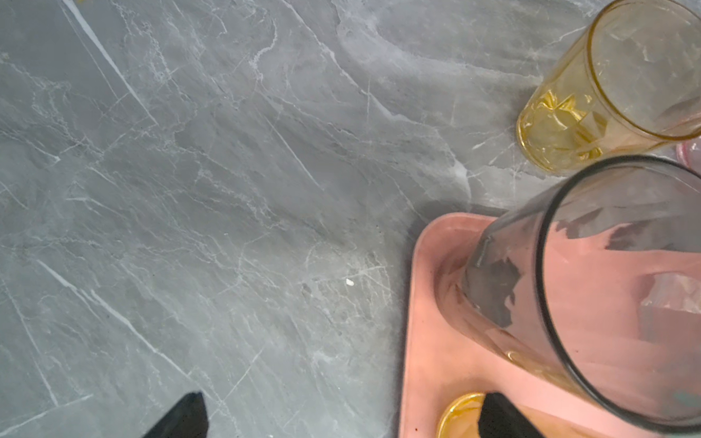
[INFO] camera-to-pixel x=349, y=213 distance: 259 mm
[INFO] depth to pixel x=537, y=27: 302 mm
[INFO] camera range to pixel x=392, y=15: 292 mm
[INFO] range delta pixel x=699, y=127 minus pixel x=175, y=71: -73 mm
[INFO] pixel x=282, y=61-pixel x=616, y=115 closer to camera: Pixel x=616, y=115
